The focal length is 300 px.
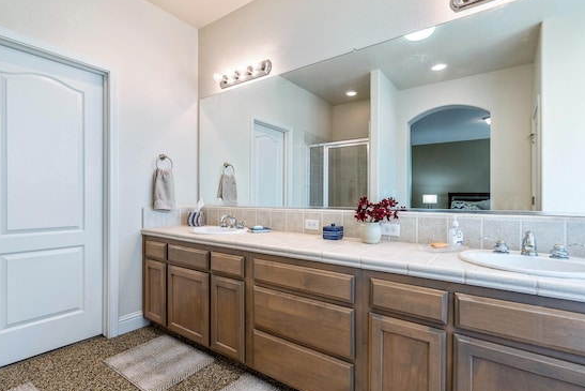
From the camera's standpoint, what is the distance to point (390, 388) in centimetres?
122

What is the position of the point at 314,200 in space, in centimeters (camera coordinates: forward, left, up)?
(225, -17, -4)

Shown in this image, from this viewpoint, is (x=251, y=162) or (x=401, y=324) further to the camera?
(x=251, y=162)

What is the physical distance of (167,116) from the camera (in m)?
2.73

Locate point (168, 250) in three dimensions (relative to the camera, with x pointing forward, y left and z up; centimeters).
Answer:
(226, 92, -41)

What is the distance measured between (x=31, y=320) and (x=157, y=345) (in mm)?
817

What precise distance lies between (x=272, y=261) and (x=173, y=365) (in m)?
1.04

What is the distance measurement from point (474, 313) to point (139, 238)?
2.40m

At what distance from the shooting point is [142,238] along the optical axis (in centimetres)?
251

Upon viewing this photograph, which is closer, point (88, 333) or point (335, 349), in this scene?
point (335, 349)

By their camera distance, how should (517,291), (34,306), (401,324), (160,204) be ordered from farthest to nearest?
(160,204)
(34,306)
(401,324)
(517,291)

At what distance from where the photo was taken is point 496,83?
5.21 ft

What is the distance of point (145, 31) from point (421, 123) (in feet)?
7.68

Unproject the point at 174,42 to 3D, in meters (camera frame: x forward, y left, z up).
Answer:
(2.81, 1.06, 1.38)

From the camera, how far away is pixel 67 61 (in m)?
2.18

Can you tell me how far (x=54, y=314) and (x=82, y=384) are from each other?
25.5 inches

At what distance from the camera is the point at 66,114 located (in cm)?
219

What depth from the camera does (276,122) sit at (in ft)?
8.32

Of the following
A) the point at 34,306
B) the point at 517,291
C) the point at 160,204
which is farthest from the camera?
the point at 160,204

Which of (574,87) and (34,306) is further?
(34,306)

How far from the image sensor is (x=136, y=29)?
2.53 meters

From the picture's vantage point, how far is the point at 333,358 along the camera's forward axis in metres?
1.39

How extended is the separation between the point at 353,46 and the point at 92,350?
108 inches
